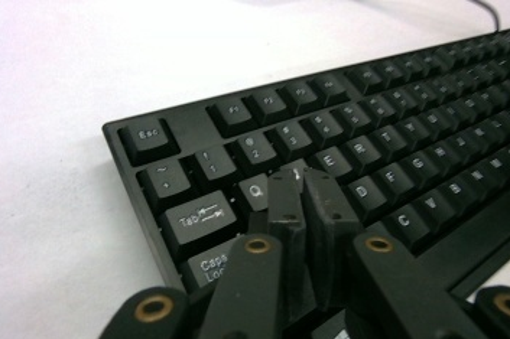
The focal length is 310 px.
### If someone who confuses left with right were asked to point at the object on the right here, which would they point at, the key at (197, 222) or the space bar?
The key

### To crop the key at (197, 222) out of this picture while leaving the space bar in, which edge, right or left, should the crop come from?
Left

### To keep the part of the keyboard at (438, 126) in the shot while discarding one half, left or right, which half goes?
Left

